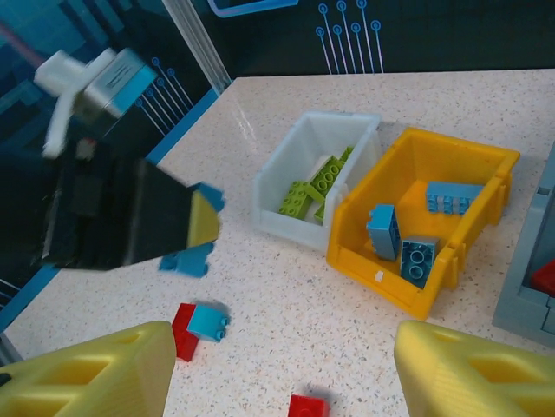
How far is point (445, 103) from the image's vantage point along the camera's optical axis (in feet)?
1.68

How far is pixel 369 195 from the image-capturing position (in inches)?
14.73

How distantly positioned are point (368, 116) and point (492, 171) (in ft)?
0.52

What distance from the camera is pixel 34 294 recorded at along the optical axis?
615 millimetres

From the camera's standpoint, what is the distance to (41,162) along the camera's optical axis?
16.7 cm

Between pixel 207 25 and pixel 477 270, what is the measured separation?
0.75 metres

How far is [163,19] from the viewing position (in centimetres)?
74.1

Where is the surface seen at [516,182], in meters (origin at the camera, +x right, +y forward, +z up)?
(0.274, 0.387, 0.034)

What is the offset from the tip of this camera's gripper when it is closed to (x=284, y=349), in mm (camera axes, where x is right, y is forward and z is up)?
(4, 272, -113)

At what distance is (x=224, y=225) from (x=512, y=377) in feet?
1.55

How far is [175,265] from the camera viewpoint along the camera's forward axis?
222 mm

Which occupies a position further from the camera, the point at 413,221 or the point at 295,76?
the point at 295,76

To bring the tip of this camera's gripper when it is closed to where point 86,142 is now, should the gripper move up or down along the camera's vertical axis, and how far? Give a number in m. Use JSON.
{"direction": "up", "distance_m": 0.069}

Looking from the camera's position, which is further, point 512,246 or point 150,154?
point 150,154

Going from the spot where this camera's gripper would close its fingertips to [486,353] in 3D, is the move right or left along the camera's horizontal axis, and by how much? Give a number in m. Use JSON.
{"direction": "right", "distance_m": 0.042}

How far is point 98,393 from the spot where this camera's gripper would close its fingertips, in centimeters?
4.8

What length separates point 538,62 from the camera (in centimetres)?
48.3

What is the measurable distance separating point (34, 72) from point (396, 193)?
2.072 ft

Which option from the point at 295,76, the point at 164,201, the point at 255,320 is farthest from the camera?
the point at 295,76

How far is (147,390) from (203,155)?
2.054ft

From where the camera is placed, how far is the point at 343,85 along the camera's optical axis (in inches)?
25.31

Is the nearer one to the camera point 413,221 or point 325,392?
point 325,392

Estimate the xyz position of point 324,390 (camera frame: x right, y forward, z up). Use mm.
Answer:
(44, 325, -172)

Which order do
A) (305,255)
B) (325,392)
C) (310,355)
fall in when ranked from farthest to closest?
(305,255) > (310,355) > (325,392)

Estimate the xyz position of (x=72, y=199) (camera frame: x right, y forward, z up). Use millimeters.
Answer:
(-95, 155, 6)

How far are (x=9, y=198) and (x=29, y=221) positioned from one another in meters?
0.01

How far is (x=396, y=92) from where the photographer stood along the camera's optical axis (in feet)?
1.88
